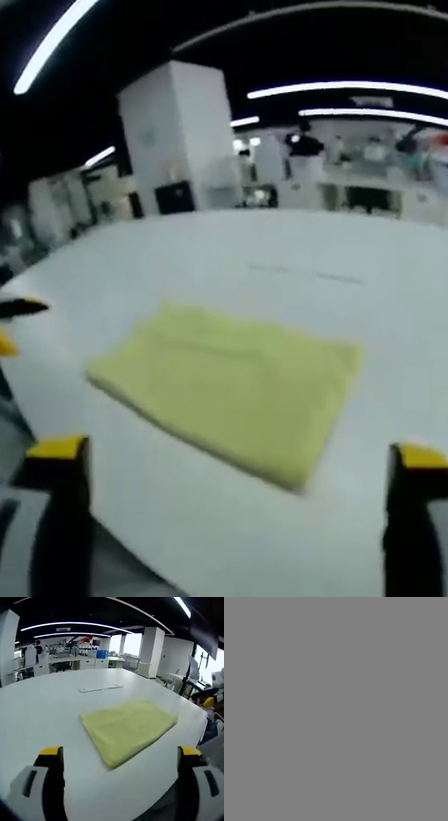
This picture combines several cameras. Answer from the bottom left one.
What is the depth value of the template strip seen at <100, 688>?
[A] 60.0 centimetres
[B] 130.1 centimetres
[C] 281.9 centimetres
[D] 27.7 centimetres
A
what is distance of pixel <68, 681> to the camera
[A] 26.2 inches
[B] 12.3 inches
A
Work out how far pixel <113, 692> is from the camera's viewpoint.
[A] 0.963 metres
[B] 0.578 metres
B
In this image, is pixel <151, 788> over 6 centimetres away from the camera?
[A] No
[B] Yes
B
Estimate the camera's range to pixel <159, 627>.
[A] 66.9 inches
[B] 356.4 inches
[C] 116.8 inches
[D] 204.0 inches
C
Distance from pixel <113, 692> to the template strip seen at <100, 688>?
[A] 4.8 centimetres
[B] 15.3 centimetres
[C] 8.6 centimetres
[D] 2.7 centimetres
C
